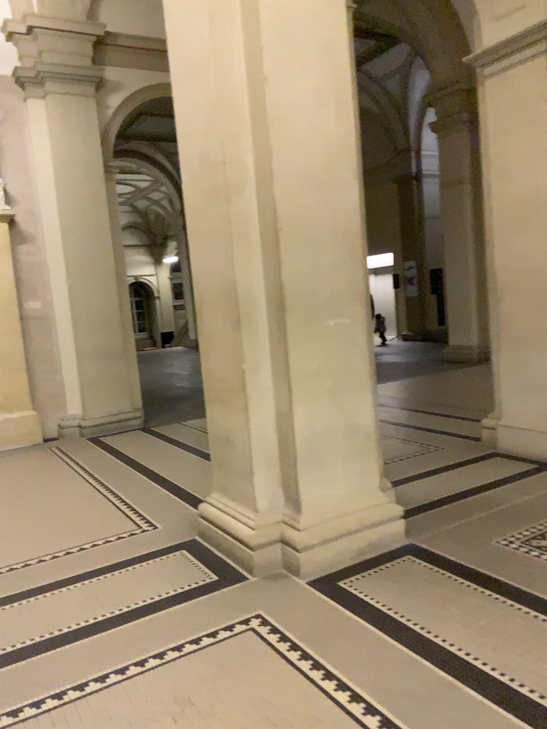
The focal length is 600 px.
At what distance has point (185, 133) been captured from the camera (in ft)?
10.7

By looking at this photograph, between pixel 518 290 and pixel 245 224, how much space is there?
2.61 meters

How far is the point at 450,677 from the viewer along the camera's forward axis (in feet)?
7.09

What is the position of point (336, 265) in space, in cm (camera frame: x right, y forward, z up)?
(34, 319, 49)

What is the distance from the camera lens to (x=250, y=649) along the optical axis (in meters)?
2.46

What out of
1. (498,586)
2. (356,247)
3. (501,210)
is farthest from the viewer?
(501,210)

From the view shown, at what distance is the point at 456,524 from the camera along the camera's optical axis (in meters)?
3.50

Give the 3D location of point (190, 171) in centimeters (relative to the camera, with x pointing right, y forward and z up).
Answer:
(-44, 326, 100)

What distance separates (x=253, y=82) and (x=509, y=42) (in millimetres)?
2483

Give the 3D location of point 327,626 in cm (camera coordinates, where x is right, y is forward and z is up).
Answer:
(24, 257, -115)

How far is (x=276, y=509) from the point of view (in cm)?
325

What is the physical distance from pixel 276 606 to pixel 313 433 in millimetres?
868

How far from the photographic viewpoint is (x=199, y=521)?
389 centimetres

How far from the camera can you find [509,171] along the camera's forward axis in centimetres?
460

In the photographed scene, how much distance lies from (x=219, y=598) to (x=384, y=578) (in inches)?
31.9

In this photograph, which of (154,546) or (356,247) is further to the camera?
(154,546)

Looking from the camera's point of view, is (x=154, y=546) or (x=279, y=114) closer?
(x=279, y=114)

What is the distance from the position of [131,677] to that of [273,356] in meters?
1.60

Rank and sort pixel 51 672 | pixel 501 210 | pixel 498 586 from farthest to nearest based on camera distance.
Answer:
1. pixel 501 210
2. pixel 498 586
3. pixel 51 672

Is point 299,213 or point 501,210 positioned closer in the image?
point 299,213

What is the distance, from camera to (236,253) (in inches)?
124

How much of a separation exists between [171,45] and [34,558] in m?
2.97

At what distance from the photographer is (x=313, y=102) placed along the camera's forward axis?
3072 mm
